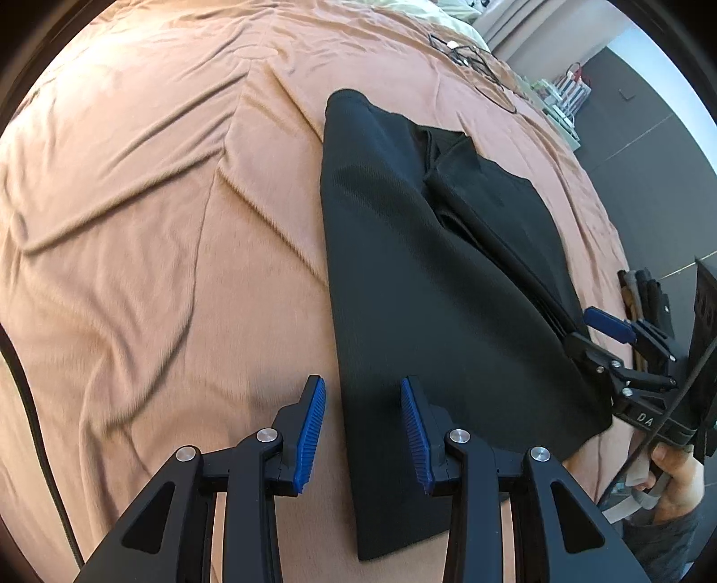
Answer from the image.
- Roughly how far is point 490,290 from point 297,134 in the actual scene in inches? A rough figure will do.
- 7 inches.
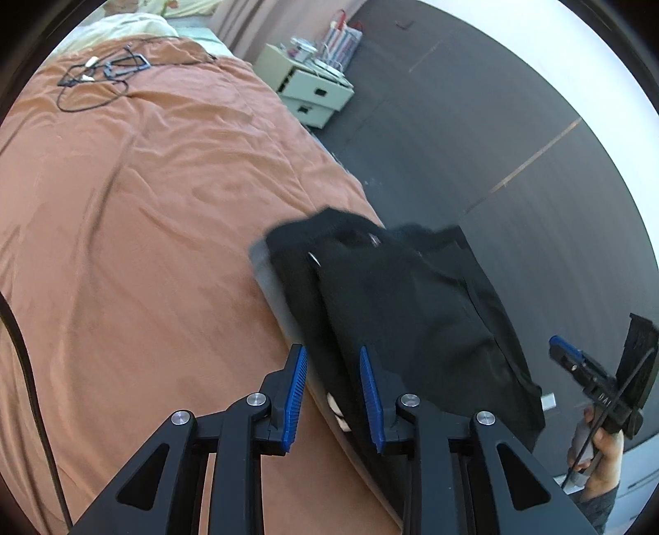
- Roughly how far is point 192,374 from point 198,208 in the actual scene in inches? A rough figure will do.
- 6 inches.
